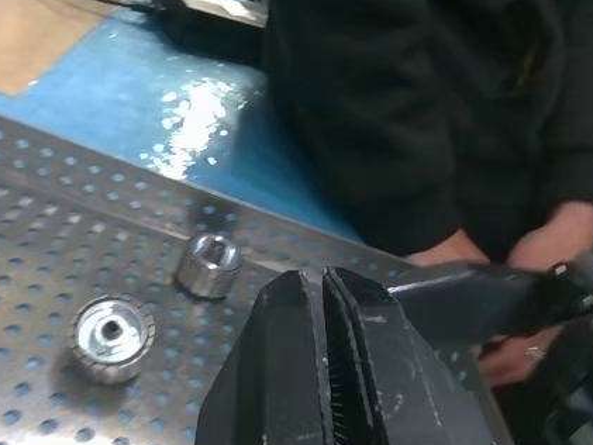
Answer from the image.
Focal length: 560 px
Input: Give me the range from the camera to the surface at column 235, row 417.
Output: 66 mm
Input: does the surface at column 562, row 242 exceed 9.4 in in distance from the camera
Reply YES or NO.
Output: YES
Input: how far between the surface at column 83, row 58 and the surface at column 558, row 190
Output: 435 mm
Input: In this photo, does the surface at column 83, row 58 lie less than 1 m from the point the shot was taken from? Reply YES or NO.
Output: YES
